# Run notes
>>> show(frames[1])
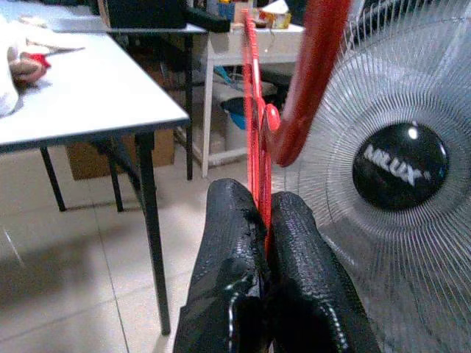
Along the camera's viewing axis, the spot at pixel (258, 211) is 75 mm out.
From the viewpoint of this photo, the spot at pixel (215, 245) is 63 mm away.
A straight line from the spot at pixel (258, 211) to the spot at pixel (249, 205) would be 3 mm long.
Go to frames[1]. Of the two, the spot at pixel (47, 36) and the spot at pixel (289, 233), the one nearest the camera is the spot at pixel (289, 233).
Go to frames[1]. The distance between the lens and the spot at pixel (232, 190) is 79 mm.
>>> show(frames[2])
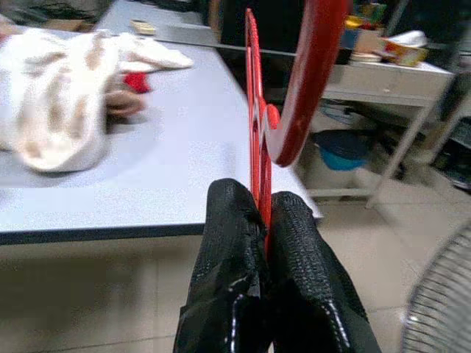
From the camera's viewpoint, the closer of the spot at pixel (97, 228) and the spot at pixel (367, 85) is the spot at pixel (97, 228).
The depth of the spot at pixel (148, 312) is 877 mm.
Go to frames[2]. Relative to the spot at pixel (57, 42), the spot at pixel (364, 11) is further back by 584 mm.
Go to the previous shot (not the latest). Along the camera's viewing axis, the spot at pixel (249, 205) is 74 mm out.
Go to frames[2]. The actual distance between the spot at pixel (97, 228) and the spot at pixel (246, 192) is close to 211 mm.
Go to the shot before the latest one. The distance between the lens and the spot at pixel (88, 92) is 522 mm.
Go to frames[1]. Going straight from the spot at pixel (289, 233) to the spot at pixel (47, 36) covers 836 mm.
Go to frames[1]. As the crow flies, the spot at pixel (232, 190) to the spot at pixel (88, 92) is 536 mm.
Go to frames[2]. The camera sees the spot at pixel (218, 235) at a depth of 66 mm.
